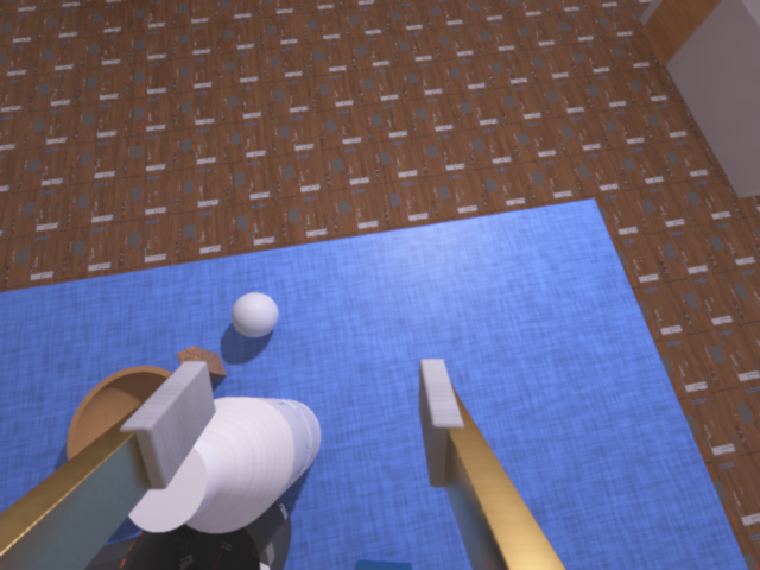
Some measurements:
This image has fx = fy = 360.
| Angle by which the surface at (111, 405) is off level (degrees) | 47 |
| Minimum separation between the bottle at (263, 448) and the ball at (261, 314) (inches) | 2.2 |
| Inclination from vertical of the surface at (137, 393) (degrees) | 50 |
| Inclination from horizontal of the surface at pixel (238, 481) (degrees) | 63 |
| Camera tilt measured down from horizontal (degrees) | 72 |
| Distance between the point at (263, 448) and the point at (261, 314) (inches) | 5.8 |
